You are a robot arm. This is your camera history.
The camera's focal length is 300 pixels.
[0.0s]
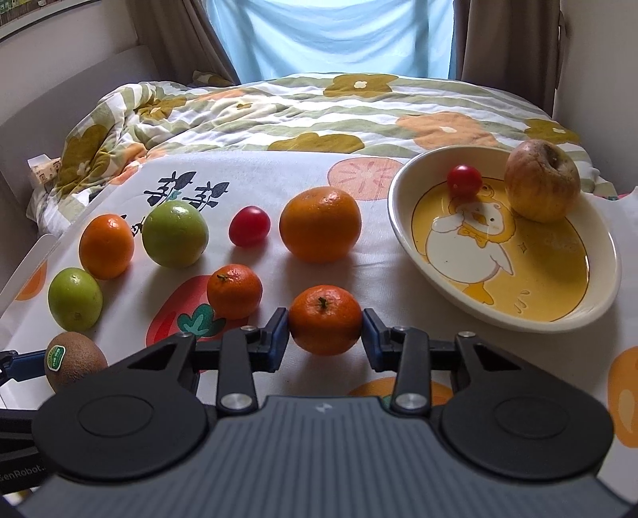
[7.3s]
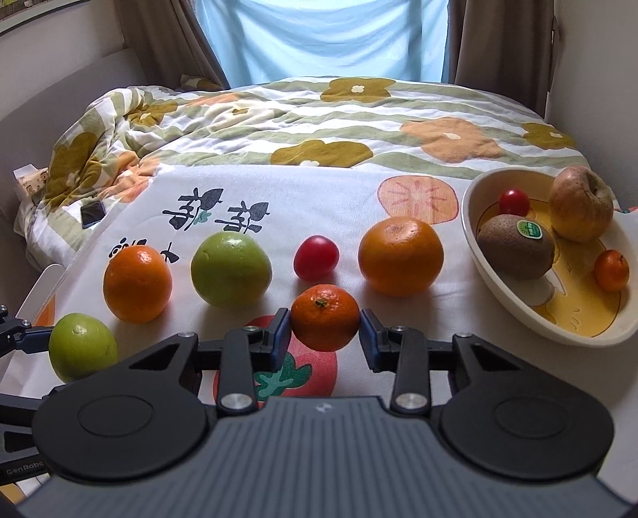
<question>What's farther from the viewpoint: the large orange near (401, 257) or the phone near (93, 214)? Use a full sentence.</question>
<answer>Measured from the camera, the farther of the large orange near (401, 257) and the phone near (93, 214) is the phone.</answer>
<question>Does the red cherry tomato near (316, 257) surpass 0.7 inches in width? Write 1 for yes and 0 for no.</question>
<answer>1</answer>
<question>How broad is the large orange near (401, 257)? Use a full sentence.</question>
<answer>The real width of the large orange near (401, 257) is roughly 2.3 inches.</answer>
